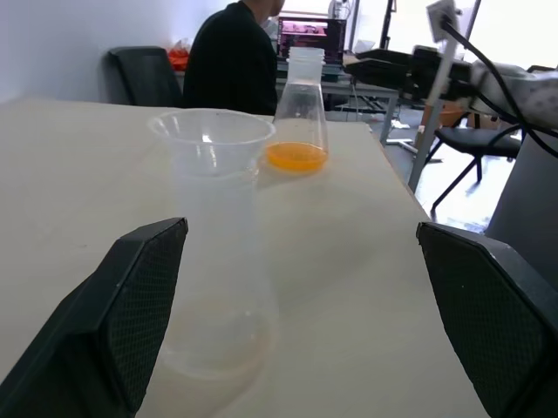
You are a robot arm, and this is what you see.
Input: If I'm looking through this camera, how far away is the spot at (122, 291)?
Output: That's 62 mm.
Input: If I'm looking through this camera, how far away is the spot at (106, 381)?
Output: That's 61 mm.
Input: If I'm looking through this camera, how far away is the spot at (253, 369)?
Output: That's 211 mm.
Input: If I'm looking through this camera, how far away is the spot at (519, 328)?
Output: That's 61 mm.
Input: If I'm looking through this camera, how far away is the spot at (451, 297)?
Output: That's 82 mm.
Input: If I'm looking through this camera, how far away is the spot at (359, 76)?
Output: That's 415 mm.
